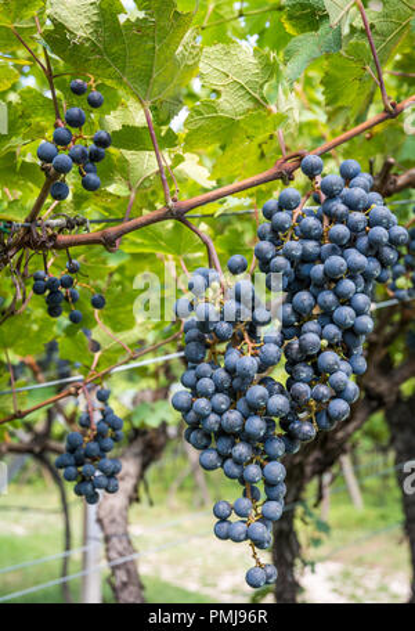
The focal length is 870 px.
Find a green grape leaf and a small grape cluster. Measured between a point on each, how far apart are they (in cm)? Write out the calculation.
Green grape leaf: pixel (237, 76), depth ~ 60.4 cm
Small grape cluster: pixel (235, 404), depth ~ 53.9 cm
Gap in the image plane ~ 22.1 cm
Depth gap = 60.4 - 53.9 = 6.5 cm
Distance = sqrt(gap in the image plane**2 + depth gap**2) = sqrt(22.1**2 + 6.5**2) = 23.0 cm
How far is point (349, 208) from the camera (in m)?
0.547
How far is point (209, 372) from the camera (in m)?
0.539
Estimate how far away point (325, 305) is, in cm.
53.2
